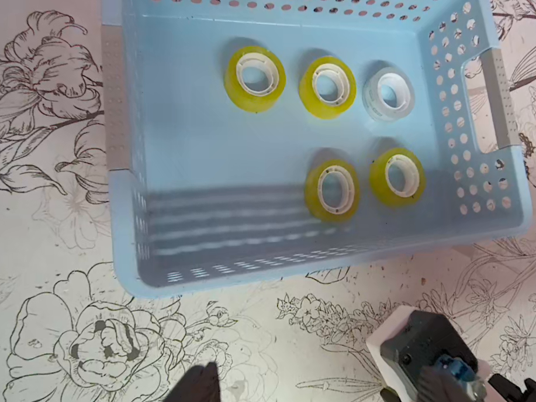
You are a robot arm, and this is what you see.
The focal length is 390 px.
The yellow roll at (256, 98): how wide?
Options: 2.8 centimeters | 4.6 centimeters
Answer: 4.6 centimeters
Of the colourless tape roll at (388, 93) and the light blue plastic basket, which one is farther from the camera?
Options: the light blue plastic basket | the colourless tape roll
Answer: the colourless tape roll
